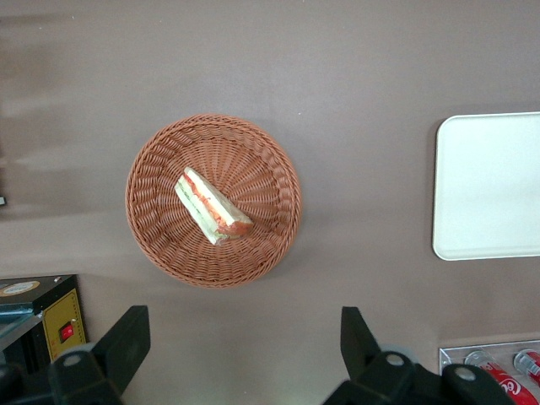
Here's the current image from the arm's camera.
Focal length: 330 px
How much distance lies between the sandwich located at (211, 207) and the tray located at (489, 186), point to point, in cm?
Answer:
50.1 cm
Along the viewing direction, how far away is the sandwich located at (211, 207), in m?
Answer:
0.497 m
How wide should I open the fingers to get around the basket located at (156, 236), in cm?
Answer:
28.9 cm
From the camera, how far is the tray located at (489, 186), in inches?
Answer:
23.4 in
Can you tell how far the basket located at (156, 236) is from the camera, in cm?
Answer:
57.9 cm
